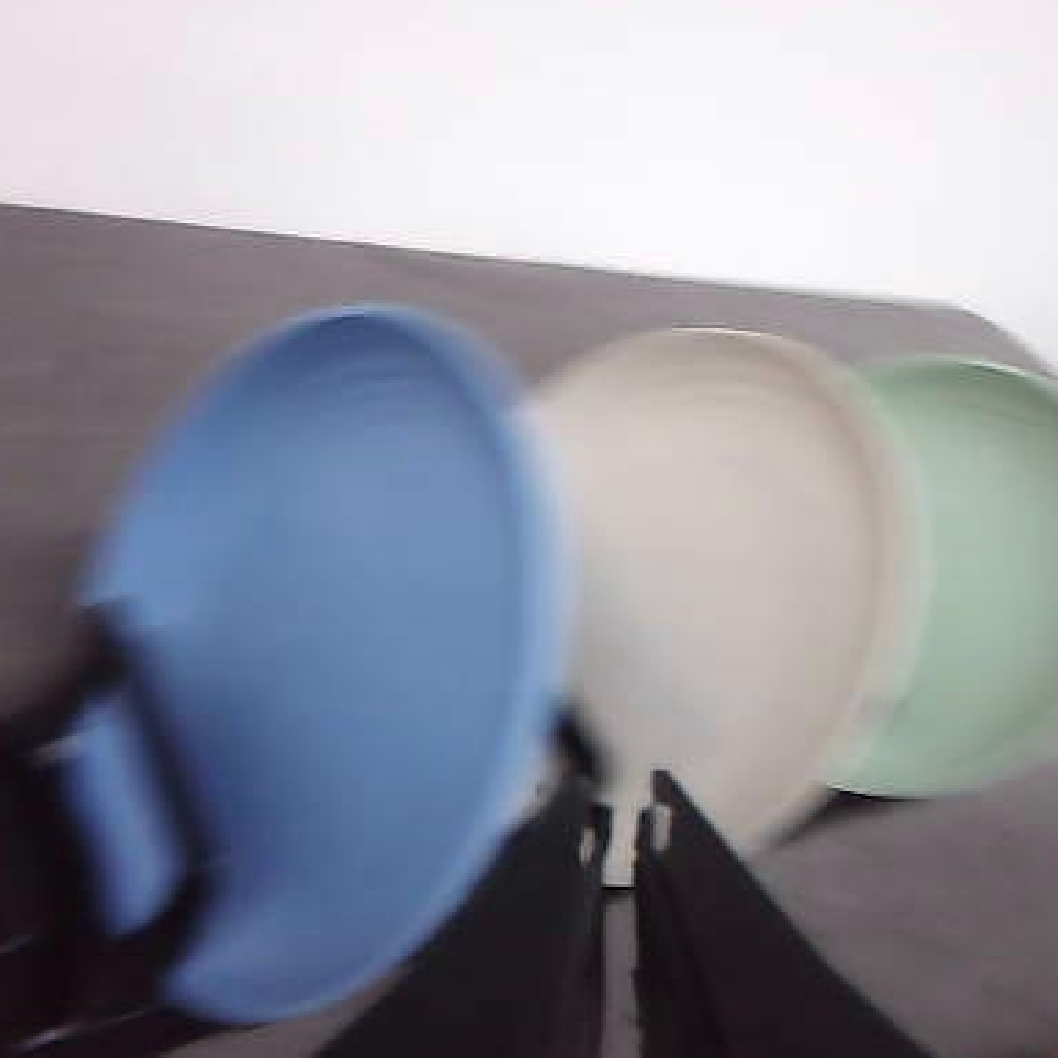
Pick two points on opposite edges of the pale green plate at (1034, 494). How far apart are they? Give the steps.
Real span ≈ 18.4 cm
Opposite edges: (984, 781), (1018, 369)
Apparent span = √((1018 - 984)² + (781 - 369)²) = 413 px
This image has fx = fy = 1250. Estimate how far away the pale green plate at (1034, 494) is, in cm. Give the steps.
Distance from the camera = focal length · real span / apparent span = 1250 · 18.4 / 413 = 55.7 cm
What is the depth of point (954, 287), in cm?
117.5
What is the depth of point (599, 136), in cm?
86.1
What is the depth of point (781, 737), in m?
0.428
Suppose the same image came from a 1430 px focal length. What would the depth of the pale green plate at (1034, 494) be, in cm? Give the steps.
Distance from the camera = focal length · real span / apparent span = 1430 · 18.4 / 413 = 63.7 cm
